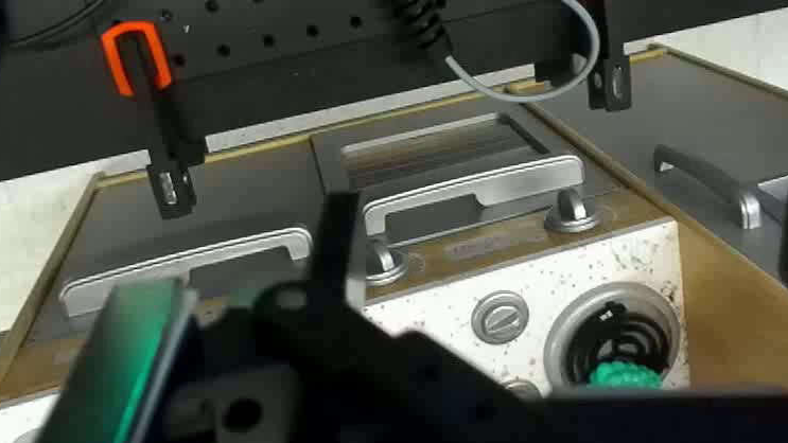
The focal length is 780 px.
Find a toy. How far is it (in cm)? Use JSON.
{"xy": [625, 373], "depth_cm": 71.5}
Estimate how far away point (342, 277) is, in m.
0.124
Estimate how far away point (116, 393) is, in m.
0.093
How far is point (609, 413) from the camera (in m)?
0.093
